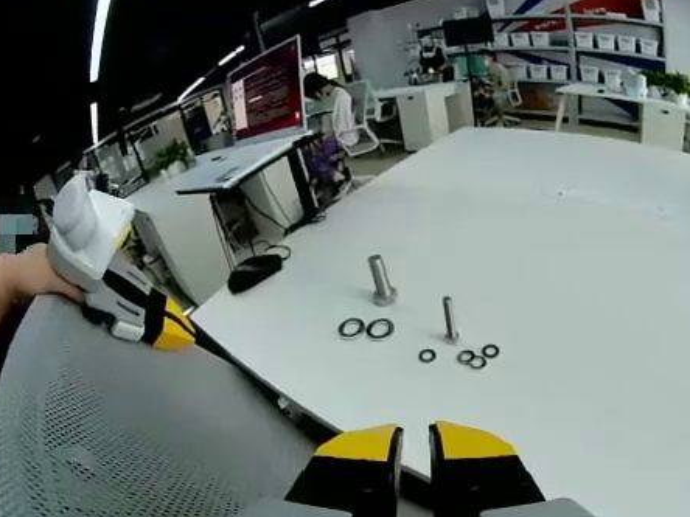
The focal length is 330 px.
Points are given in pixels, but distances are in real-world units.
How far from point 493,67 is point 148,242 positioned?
4.62 meters

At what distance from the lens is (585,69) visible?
329.8 centimetres

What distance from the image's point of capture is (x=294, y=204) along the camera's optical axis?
263.1 cm

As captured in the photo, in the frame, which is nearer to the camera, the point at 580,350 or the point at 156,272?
the point at 580,350

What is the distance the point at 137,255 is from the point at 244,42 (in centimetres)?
374.6

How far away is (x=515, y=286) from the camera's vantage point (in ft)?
1.24

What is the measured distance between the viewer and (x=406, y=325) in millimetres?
383

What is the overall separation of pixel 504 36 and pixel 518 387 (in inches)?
225.94

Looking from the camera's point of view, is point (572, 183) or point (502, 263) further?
point (572, 183)

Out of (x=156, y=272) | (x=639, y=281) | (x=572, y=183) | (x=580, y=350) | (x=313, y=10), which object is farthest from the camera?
(x=313, y=10)

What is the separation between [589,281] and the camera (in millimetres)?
341

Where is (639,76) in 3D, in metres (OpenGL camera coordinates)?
(2.512, 1.757, -1.708)

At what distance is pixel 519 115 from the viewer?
4.34m

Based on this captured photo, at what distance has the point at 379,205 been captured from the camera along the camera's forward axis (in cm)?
69.2

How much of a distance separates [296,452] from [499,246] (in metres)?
0.40

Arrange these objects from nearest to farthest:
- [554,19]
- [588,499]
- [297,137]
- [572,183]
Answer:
[588,499] < [572,183] < [297,137] < [554,19]

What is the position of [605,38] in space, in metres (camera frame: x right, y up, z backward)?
(3.500, 3.364, -2.799)

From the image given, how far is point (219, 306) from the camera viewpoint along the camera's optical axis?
1.786ft

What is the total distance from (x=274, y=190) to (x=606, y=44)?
4.93 metres

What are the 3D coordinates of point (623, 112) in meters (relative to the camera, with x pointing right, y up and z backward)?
(3.897, 2.282, -3.148)

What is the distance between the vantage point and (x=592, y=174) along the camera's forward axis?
0.59m

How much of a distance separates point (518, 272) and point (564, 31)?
5328 millimetres

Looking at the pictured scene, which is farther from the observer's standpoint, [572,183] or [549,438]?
[572,183]
